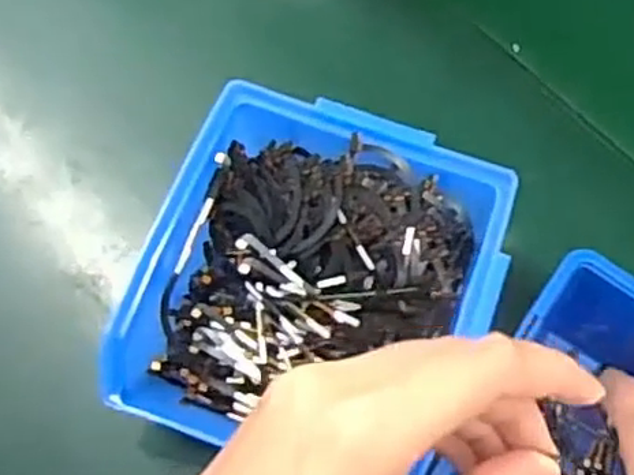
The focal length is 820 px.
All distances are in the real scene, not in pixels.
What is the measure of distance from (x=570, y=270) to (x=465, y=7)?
0.178 meters

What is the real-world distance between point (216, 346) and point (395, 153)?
10.7 centimetres

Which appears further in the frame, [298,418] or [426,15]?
[426,15]

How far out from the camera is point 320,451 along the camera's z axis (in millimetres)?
196

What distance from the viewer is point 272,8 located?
1.428 ft

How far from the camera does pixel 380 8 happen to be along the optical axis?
0.428 metres

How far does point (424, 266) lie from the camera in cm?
32.6

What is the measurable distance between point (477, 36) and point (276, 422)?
0.918 ft

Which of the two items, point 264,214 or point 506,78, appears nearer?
point 264,214

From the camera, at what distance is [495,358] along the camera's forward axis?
8.00 inches

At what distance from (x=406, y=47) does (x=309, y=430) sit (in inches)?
10.70

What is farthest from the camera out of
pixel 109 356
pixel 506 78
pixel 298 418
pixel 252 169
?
pixel 506 78

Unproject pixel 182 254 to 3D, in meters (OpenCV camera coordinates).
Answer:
(-0.054, 0.007, 0.330)

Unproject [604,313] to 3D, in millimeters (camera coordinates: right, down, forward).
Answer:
(123, 32, 349)

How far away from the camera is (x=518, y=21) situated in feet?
1.390

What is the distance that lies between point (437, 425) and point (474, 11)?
285 millimetres

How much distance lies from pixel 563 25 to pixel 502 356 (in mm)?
271

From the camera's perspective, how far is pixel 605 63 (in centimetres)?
41.5

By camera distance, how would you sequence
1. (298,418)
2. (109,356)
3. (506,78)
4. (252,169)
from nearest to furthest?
1. (298,418)
2. (109,356)
3. (252,169)
4. (506,78)

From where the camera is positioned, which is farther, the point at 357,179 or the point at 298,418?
the point at 357,179

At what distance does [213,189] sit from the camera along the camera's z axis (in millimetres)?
335

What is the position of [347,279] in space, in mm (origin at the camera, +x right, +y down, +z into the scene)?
(12, 17, 327)

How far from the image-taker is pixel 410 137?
328mm
